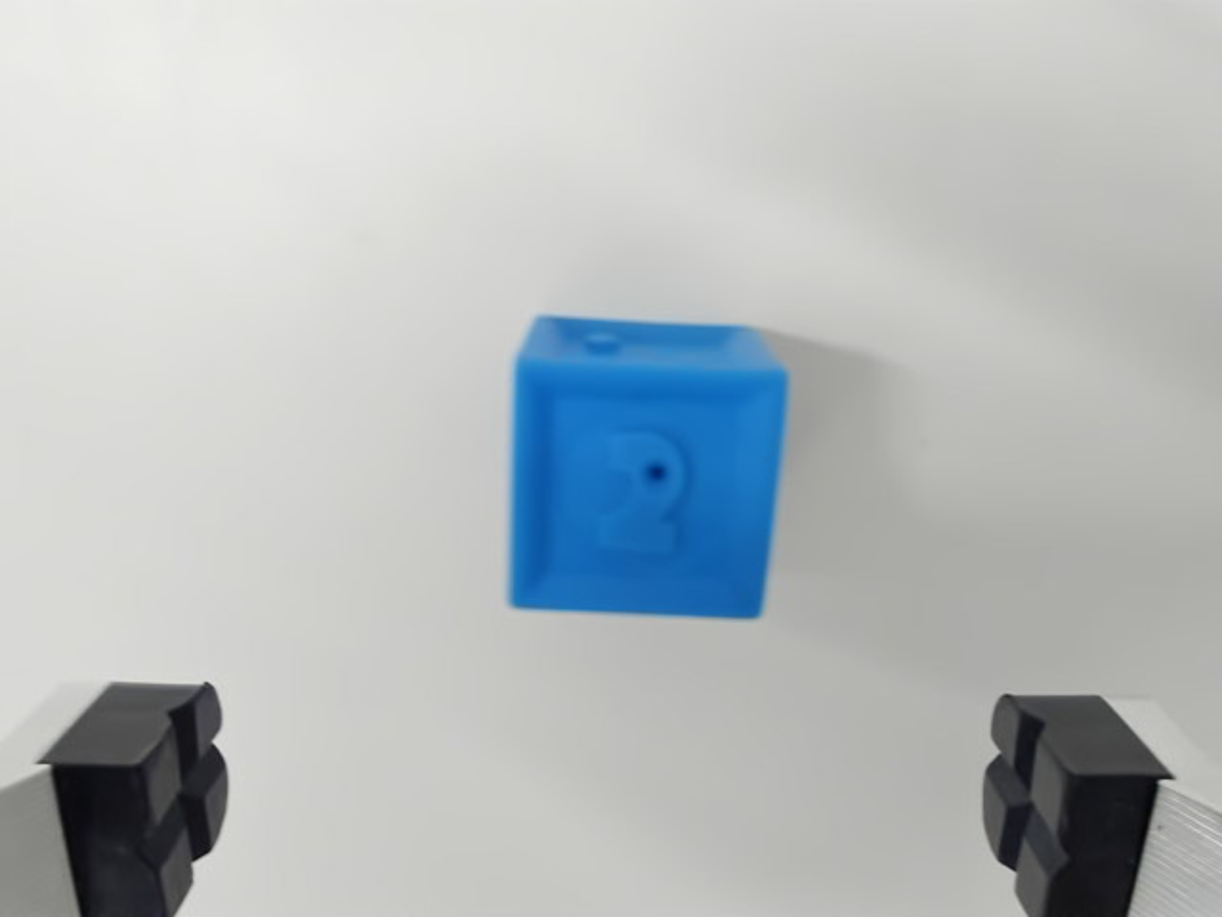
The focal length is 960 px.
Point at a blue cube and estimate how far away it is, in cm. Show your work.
Location: (646, 425)
Edge pixels: (515, 460), (778, 474)
Size in pixels = √((778 - 515)² + (474 - 460)²) = 263 px
True size ≈ 5.3 cm
Distance from the camera = focal length · true size / size in pixels = 960 · 5.3 / 263 = 19.3 cm
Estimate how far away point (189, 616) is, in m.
0.259
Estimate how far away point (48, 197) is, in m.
0.228
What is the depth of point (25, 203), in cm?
22.9
